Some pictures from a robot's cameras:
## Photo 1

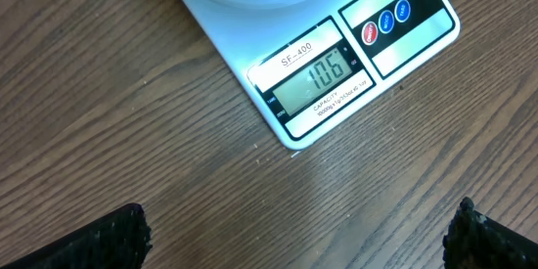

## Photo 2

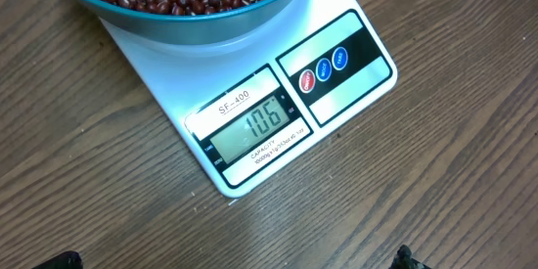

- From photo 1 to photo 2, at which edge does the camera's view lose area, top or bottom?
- bottom
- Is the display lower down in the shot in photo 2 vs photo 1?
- yes
